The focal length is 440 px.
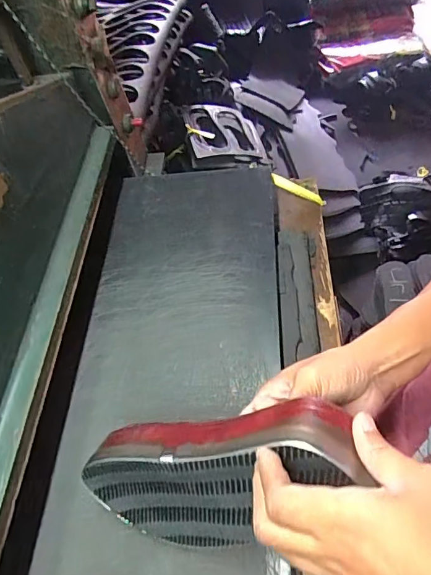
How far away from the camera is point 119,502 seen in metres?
0.480

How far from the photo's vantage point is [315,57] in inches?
84.81

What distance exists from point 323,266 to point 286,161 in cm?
126.9

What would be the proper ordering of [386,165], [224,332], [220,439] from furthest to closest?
[386,165]
[224,332]
[220,439]

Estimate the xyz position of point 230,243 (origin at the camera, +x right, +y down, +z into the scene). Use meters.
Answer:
(0.025, -0.070, 0.682)

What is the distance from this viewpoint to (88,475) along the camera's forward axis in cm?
46.4

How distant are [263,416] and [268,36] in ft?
7.782

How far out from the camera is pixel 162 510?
45.1 centimetres

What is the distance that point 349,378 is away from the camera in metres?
0.350

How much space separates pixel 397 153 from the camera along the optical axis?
195.2 centimetres

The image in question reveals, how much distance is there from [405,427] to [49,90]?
581mm

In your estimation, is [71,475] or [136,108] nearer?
[71,475]

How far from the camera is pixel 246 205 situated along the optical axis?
736mm

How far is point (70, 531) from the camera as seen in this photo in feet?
1.663

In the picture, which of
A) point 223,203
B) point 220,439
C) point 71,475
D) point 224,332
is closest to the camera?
point 220,439

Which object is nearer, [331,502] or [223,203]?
[331,502]

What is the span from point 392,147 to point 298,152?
476 mm

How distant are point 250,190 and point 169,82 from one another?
1.283 meters

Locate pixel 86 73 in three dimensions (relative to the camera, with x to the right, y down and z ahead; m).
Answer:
(-0.201, -0.334, 0.668)

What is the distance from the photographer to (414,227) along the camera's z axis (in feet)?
4.509

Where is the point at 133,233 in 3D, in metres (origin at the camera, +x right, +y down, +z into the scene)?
(-0.132, -0.090, 0.722)

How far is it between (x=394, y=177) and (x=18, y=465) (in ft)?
5.285

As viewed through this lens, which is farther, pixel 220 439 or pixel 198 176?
pixel 198 176
